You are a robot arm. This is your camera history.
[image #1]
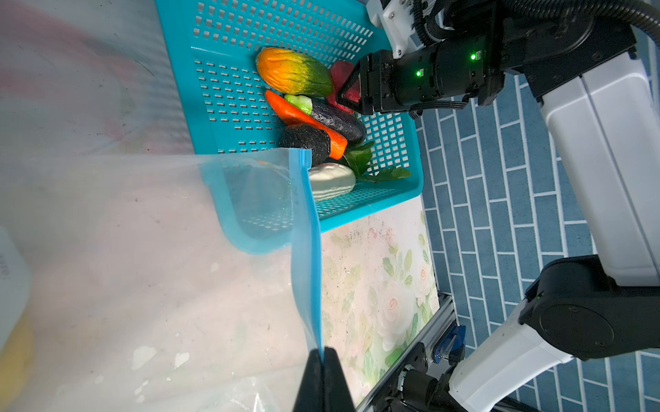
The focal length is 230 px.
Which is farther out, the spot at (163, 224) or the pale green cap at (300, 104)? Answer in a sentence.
The pale green cap at (300, 104) is further.

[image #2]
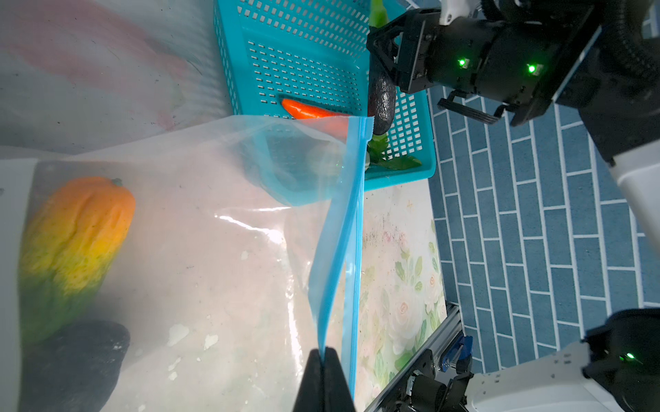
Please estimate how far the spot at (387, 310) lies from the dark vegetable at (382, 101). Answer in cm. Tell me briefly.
approx 36.7 cm

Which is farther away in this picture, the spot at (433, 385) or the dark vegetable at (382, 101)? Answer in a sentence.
It would be the spot at (433, 385).

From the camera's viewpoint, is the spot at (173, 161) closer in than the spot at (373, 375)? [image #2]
yes

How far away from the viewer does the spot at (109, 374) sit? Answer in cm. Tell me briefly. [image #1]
Approximately 21.1 cm.

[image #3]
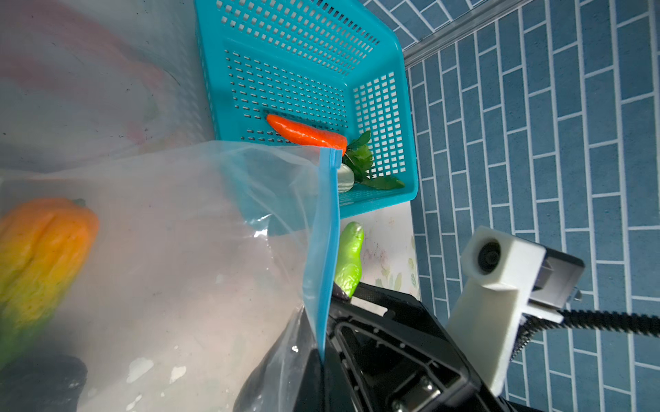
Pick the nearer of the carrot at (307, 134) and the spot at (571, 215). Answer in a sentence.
The carrot at (307, 134) is the nearer one.

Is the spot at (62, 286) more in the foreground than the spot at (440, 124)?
yes

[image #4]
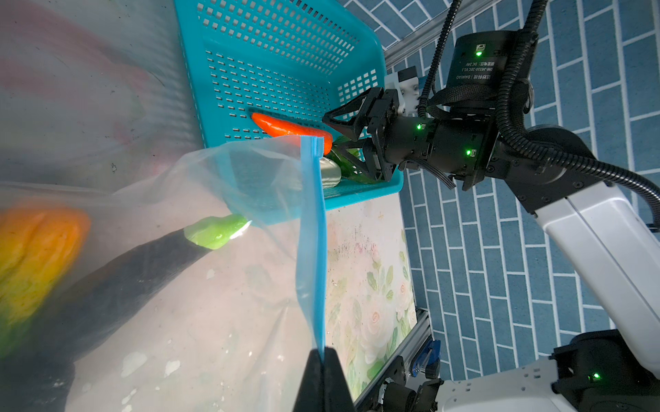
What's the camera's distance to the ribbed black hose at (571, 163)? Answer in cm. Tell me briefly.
Around 18.7 cm.

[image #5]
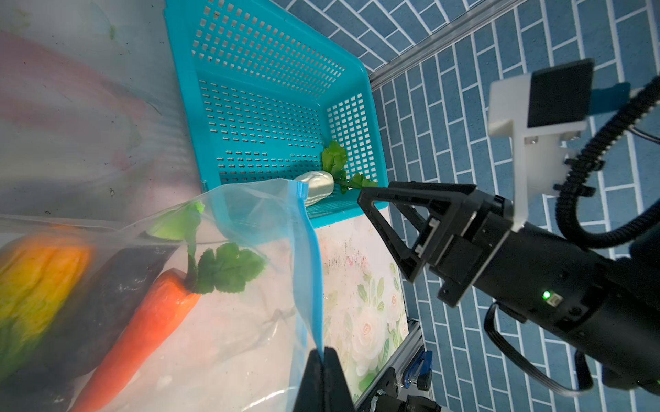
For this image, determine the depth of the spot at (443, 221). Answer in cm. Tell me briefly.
Maybe 14.9 cm.

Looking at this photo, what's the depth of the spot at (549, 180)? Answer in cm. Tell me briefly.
Estimated at 13.1 cm.

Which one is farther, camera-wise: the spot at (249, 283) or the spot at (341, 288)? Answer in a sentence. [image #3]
The spot at (249, 283) is further.

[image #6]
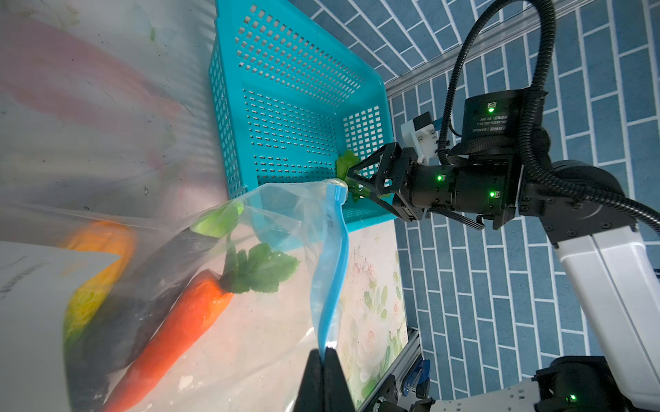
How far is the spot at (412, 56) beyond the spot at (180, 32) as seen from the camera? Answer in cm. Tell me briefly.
Just about 32.7 cm.

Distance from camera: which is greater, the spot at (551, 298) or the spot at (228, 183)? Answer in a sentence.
The spot at (551, 298) is further away.

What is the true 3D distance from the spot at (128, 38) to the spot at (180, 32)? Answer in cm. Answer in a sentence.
It comes to 6.2 cm.

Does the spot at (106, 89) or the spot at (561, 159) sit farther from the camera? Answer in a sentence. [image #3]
The spot at (561, 159) is deeper.

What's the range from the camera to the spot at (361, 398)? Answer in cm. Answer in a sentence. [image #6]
That's 49.5 cm.

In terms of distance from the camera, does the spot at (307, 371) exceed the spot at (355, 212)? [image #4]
no

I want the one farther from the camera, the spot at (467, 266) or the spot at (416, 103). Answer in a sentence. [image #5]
I'd go with the spot at (416, 103).

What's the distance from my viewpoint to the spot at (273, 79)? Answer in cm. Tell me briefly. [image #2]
Looks like 32.6 cm.

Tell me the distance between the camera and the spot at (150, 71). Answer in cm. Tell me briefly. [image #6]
About 25.1 cm.

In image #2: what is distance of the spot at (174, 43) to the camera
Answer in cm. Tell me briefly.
Around 25.3 cm.

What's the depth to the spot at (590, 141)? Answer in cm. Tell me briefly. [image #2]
Looks like 46.5 cm.

